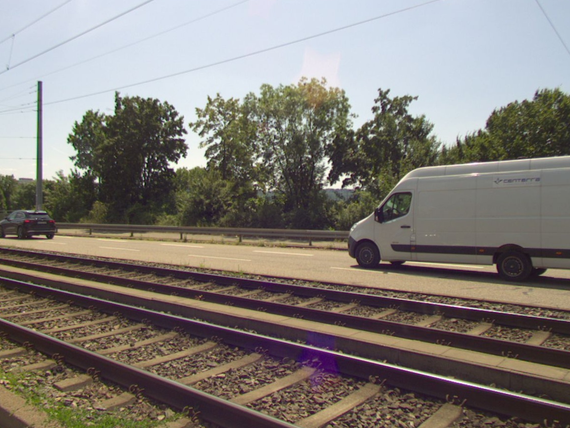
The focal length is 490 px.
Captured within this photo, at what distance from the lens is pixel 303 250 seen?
21.8 meters

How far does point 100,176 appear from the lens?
37493 millimetres

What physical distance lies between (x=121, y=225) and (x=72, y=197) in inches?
362

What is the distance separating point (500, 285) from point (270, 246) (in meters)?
13.1

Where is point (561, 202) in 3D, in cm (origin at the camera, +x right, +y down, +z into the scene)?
(584, -24, 1079)

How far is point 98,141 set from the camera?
43.0m

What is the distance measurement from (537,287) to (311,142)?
65.1ft

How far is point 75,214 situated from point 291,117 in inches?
796

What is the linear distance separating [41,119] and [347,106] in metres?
28.2

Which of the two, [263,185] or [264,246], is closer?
[264,246]

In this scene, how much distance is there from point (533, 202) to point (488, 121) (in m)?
31.1

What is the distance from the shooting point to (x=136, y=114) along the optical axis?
37231 mm

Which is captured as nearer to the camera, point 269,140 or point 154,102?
point 269,140

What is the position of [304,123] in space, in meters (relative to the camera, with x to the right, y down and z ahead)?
(1.38, -6.37, 35.72)

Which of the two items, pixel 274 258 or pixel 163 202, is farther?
pixel 163 202

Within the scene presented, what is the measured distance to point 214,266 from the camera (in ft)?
45.4

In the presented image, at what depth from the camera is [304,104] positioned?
28987 mm

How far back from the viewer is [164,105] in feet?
126

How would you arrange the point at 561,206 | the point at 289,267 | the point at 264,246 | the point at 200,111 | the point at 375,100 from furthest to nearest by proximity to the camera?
the point at 200,111, the point at 375,100, the point at 264,246, the point at 289,267, the point at 561,206

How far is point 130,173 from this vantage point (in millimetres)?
36656

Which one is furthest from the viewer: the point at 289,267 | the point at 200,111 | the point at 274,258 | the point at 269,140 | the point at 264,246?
the point at 200,111

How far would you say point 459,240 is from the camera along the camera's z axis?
1206cm

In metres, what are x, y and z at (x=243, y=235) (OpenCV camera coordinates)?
(-2.08, 1.04, 24.43)
